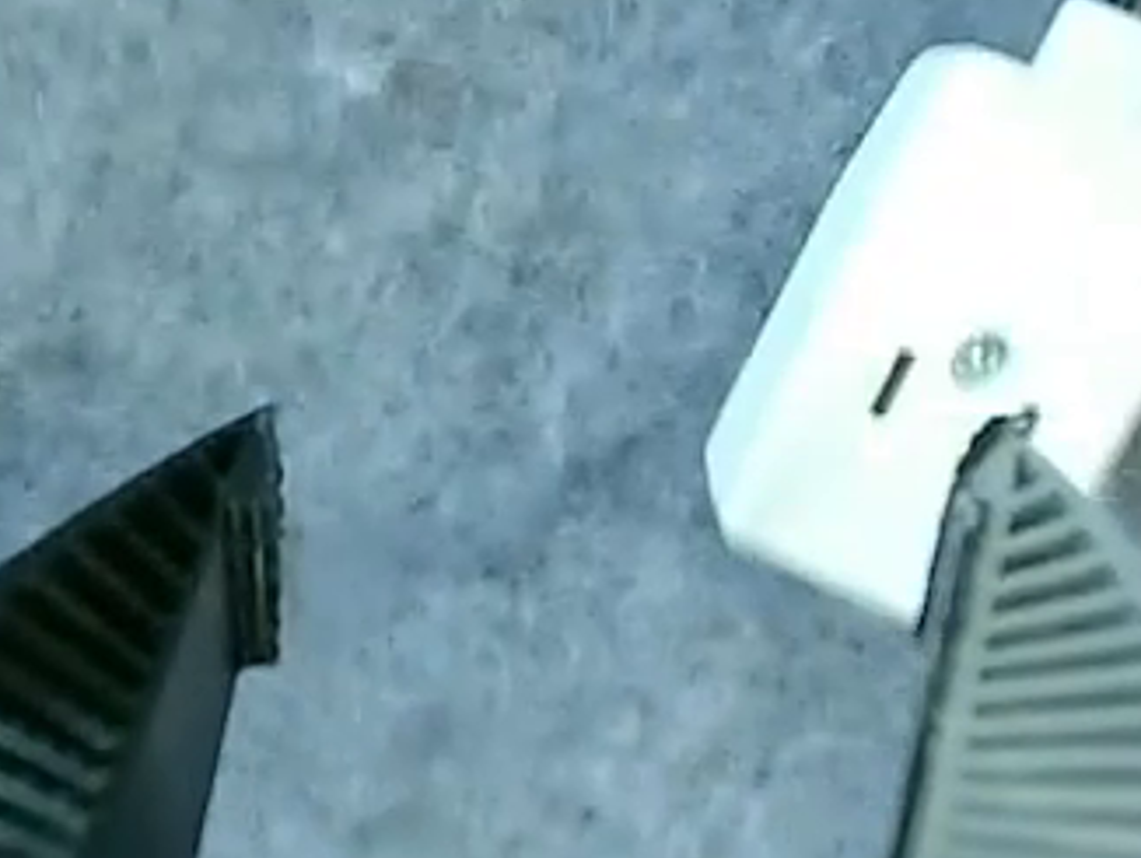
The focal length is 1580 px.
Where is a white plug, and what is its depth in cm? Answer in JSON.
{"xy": [1016, 236], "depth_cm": 13.7}
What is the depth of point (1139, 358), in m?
0.137
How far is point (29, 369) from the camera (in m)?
0.180
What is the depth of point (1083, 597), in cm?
10.2
